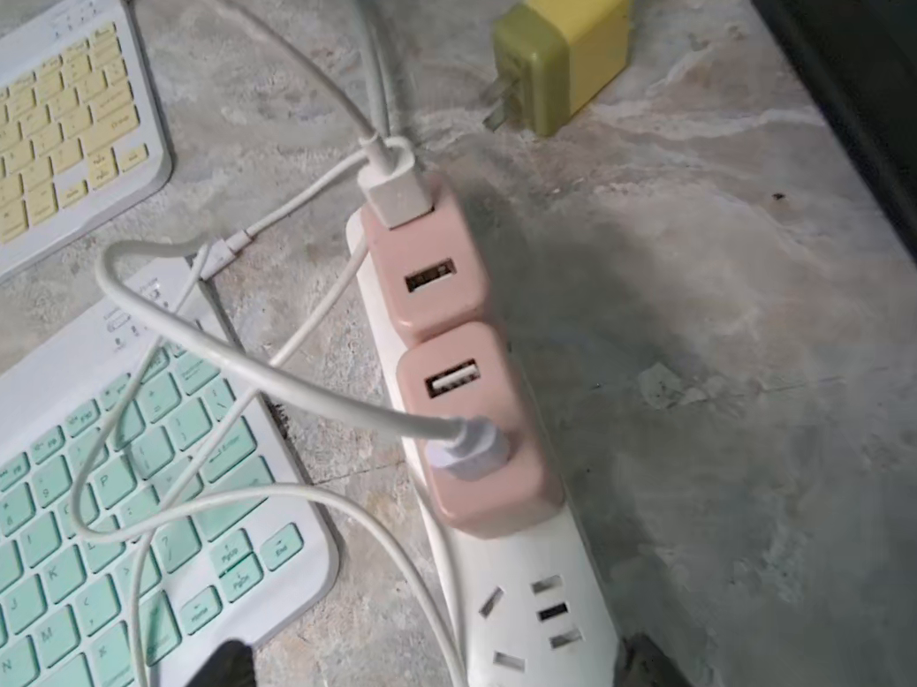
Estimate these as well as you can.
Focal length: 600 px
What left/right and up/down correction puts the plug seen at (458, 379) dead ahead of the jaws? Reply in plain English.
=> The end effector points straight at the plug seen at (458, 379) after shifting 0.7 cm to the right and 1.9 cm up.
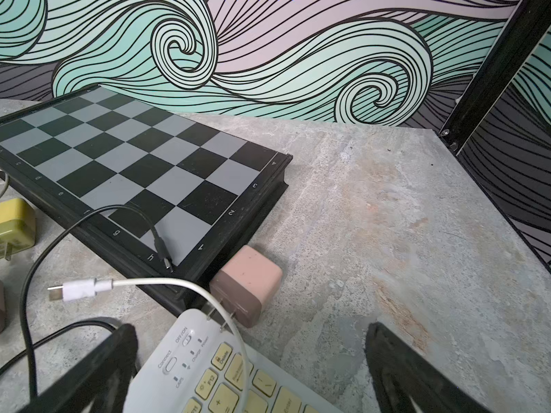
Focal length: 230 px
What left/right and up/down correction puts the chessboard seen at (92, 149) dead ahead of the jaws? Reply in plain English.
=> The end effector points straight at the chessboard after shifting 17.3 cm to the left and 2.3 cm up.
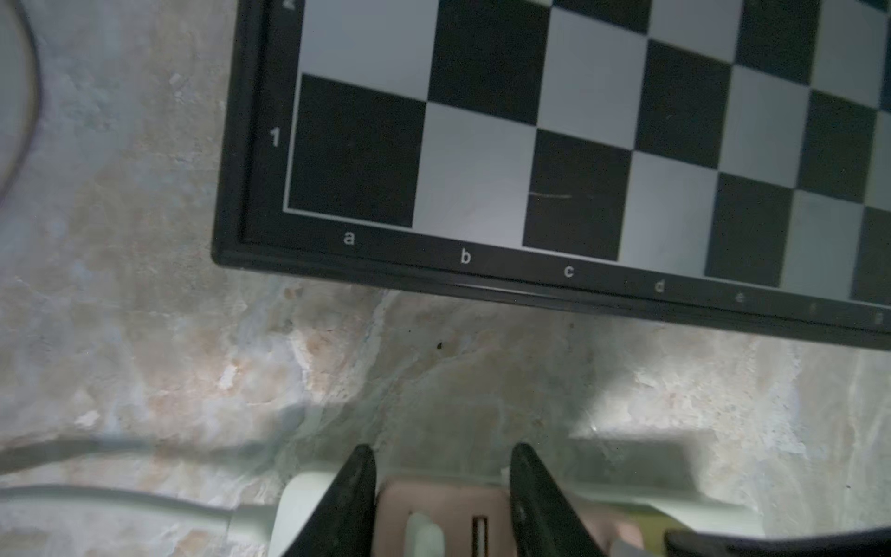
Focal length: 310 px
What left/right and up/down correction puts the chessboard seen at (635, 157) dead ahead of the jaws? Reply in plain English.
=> The end effector points straight at the chessboard after shifting 6.9 cm to the right and 7.6 cm up.
